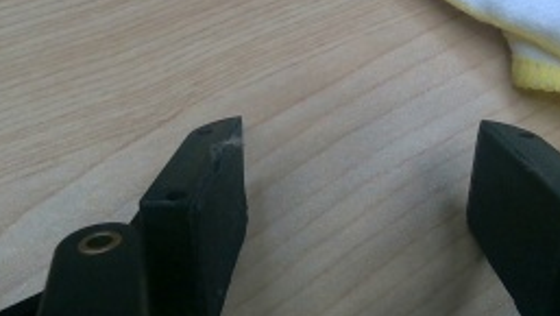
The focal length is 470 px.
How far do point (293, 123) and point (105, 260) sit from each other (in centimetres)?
6.5

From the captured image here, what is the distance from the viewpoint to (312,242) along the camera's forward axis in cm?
10.5

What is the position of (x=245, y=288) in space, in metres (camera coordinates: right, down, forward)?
(-0.007, 0.027, 0.101)

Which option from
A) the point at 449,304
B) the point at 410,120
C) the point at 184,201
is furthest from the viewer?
the point at 410,120

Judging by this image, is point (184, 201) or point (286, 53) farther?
point (286, 53)

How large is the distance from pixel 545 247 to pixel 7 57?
138 millimetres

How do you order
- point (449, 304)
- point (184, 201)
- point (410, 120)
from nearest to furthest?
point (184, 201)
point (449, 304)
point (410, 120)

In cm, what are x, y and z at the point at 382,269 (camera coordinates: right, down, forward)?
(2.2, 2.4, 10.1)

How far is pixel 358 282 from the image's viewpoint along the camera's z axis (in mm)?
100

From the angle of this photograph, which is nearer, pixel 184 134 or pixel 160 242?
pixel 160 242

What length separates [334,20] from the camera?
134mm

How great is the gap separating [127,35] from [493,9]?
100mm

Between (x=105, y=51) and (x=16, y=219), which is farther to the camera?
(x=105, y=51)

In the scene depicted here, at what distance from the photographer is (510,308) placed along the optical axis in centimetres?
9.6

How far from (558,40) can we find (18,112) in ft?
0.447

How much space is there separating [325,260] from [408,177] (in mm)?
28

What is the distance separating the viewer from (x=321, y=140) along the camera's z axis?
0.383 feet

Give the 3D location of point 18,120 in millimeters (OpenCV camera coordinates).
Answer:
(-66, -10, 124)

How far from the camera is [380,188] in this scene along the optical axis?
0.110 meters

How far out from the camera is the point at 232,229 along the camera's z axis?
8.5 centimetres

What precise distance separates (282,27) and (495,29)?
0.200 feet

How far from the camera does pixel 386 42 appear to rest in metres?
0.129

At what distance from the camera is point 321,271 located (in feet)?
0.335
